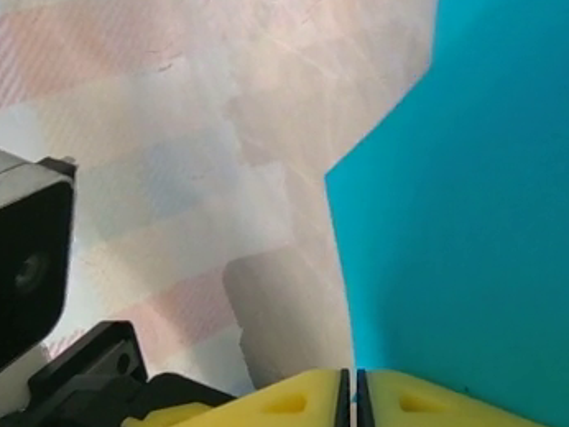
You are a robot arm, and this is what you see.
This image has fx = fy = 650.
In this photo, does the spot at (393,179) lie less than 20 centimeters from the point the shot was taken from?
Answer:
yes
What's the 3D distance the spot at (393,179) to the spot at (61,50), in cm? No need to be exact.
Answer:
About 17 centimeters apart.
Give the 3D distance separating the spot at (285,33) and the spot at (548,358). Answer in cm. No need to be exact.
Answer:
6 centimeters
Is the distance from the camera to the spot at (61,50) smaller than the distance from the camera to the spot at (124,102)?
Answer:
no
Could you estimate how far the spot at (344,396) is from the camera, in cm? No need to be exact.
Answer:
8 centimeters from the camera.
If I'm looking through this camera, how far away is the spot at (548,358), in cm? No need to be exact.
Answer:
Its depth is about 7 centimeters.
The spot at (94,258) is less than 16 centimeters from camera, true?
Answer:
no
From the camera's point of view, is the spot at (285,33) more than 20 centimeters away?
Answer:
no
